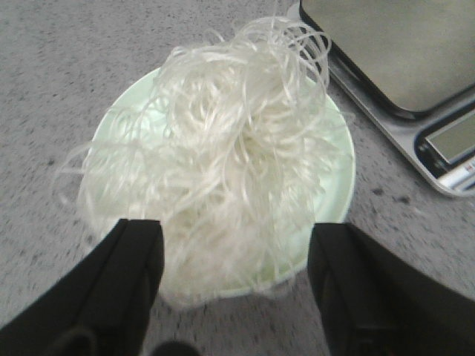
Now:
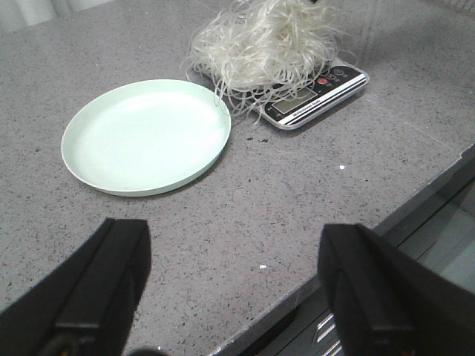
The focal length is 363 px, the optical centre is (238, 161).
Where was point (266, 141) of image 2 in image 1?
[406, 201]
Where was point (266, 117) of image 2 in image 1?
[416, 164]
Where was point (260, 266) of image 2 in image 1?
out of view
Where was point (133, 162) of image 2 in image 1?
hidden
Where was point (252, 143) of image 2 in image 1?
[383, 202]
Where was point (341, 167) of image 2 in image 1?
out of view
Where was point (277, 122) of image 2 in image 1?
[436, 179]
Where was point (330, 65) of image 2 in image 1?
out of view
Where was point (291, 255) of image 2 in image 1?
out of view
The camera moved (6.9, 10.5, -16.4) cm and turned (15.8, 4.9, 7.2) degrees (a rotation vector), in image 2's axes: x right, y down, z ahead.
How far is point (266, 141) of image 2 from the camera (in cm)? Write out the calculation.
Same point in image 1: (406, 201)
Lens distortion: small
Corrected for the turn = (406, 201) rotated by (-15.8, -4.9, -7.2) degrees = (389, 284)
Parallax in y = 284 - 141 = 143 px
Pixels from centre = 284 - 161 = 123 px
Depth = (focal length × move down - pixels from centre × move ahead) / parallax = (363 × 10.5 - 123 × (-16.4)) / 143 = (3811.5 - (-2017.2)) / 143 = 5828.7 / 143 = 40.8 cm
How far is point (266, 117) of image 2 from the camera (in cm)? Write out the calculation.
Same point in image 1: (416, 164)
Lens distortion: small
Corrected for the turn = (416, 164) rotated by (-15.8, -4.9, -7.2) degrees = (389, 244)
Parallax in y = 244 - 117 = 127 px
Pixels from centre = 244 - 161 = 83 px
Depth = (focal length × move down - pixels from centre × move ahead) / parallax = (363 × 10.5 - 83 × (-16.4)) / 127 = (3811.5 - (-1361.2)) / 127 = 5172.7 / 127 = 40.7 cm
